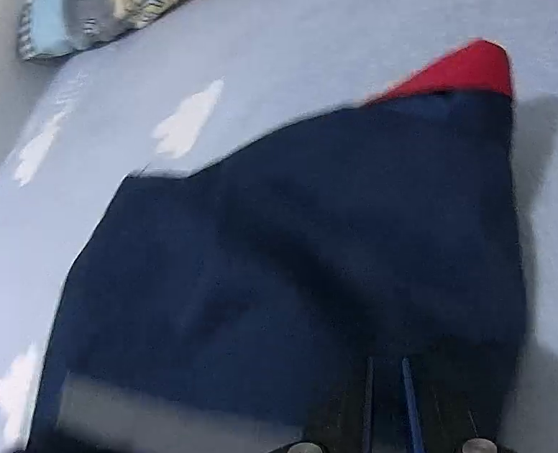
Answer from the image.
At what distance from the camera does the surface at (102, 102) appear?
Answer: 538 mm.
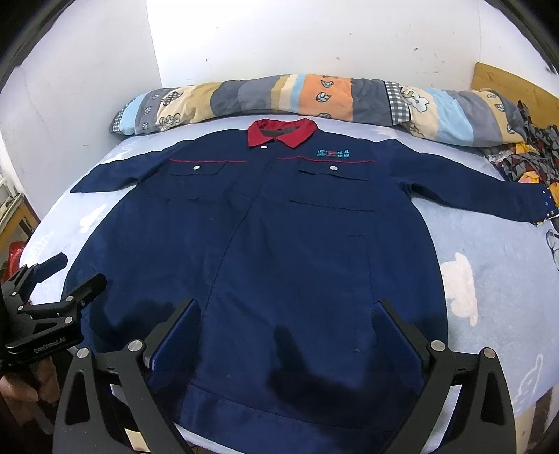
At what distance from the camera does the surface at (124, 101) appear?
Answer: 691 mm.
